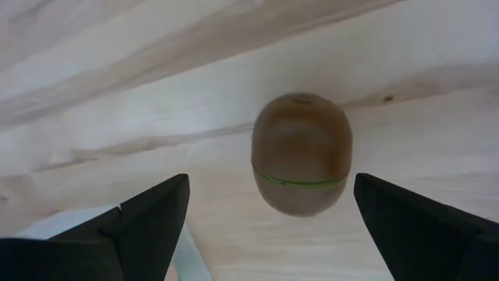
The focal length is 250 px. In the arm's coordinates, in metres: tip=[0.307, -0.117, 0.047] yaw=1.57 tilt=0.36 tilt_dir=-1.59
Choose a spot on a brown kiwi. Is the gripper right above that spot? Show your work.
Brown kiwi: at (302, 132)
Where the gripper would land: (282, 174)
Gap right in the picture ~ 0.007 m
Gap up in the picture ~ 0.020 m
Picture right, in the arm's axes = (cos(yaw), sin(yaw)) = (cos(1.57), sin(1.57)) = (0.001, 1.000)
Picture up, in the arm's axes = (-sin(yaw), cos(yaw)) = (-1.000, 0.001)
Move = gap right * picture right + gap up * picture up = 0.007 * (0.001, 1.000) + 0.020 * (-1.000, 0.001) = (-0.020, 0.007) m
New position = tip + move = (0.307, -0.117) + (-0.020, 0.007) = (0.287, -0.110) m
Length of the move = sqrt((-0.020)**2 + 0.007**2) = 0.021 m
Lined up (within 0.02 m)? 0.021 >= 0.02, so no
